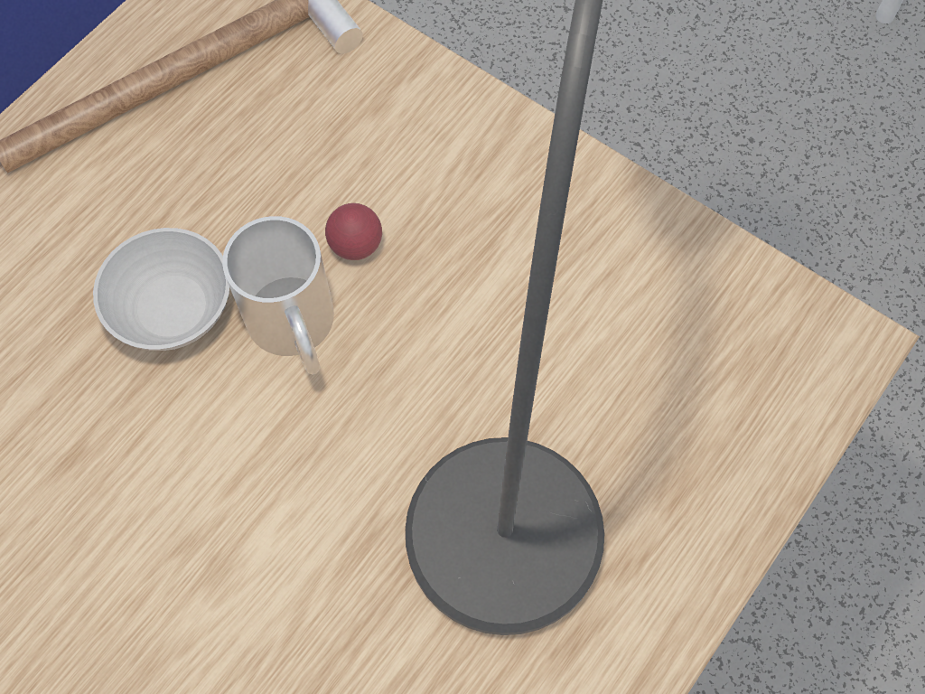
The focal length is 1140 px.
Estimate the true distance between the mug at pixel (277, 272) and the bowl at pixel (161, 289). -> About 9 cm, straight-line.
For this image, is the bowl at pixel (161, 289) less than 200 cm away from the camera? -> Yes
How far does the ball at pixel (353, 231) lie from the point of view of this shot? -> That's 83 cm.
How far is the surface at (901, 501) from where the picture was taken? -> That's 145 cm.
